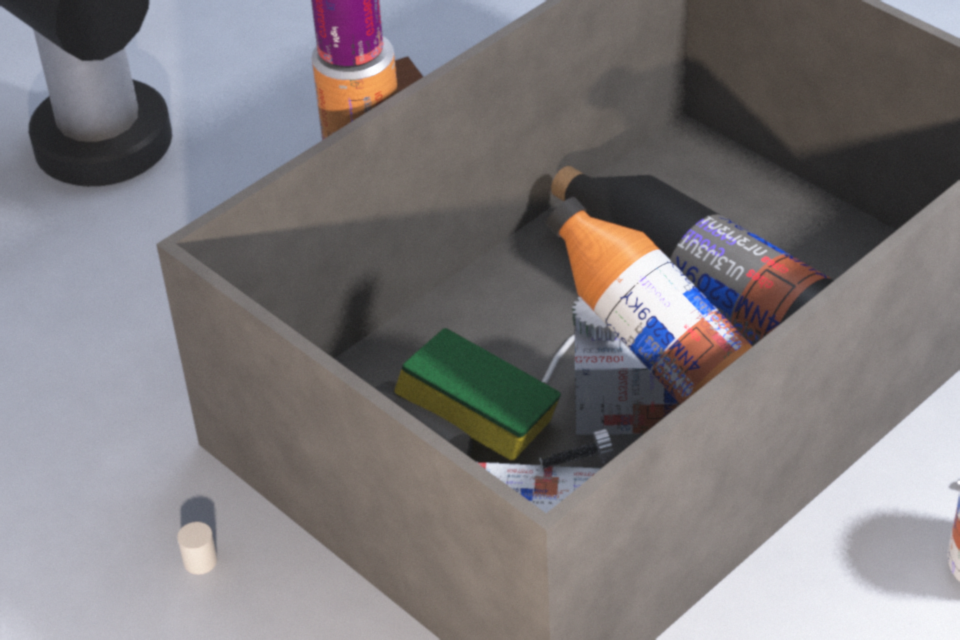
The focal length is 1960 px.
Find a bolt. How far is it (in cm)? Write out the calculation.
Pixel: (587, 450)
Opposite edges: (541, 463), (610, 444)
Apparent size = √((610 − 541)² + (463 − 444)²) = 72 px
Real size ≈ 5.4 cm
Distance = focal length × real size ÷ apparent size = 1960 × 5.4 ÷ 72 = 147.0 cm
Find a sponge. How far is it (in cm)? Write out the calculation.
Pixel: (478, 392)
Opposite edges: (412, 355), (541, 429)
Apparent size = √((541 − 412)² + (429 − 355)²) = 149 px
Real size ≈ 11.9 cm
Distance = focal length × real size ÷ apparent size = 1960 × 11.9 ÷ 149 = 156.5 cm
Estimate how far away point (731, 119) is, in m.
1.83
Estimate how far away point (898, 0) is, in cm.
200.4
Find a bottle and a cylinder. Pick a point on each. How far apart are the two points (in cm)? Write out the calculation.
Bottle: pixel (647, 301), depth ≈ 144.4 cm
Cylinder: pixel (197, 548), depth ≈ 148.5 cm
Difference in the image plane ≈ 38.5 cm
Depth difference = 148.5 − 144.4 = 4.1 cm
Straight-line distance = √(difference in the image plane² + depth difference²) = √(38.5² + 4.1²) = 38.7 cm
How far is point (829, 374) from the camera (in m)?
1.44
